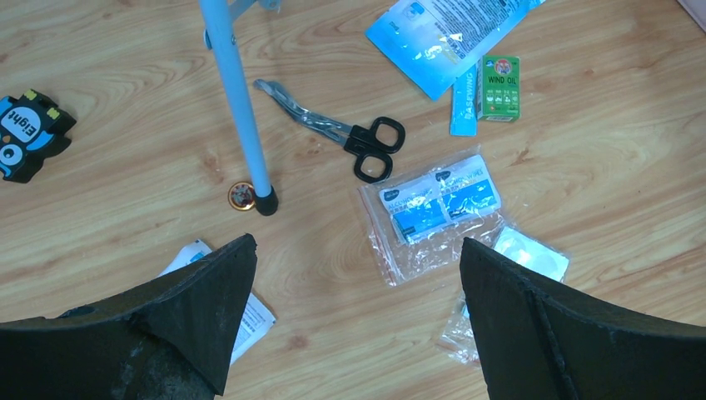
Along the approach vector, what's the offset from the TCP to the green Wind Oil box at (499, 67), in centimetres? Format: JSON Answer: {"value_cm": 22.0}
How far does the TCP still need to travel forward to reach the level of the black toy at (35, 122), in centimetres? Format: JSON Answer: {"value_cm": 15.6}
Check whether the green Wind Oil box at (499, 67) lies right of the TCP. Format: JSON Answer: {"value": true}
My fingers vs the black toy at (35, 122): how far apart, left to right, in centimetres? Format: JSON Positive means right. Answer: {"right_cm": -26.8}
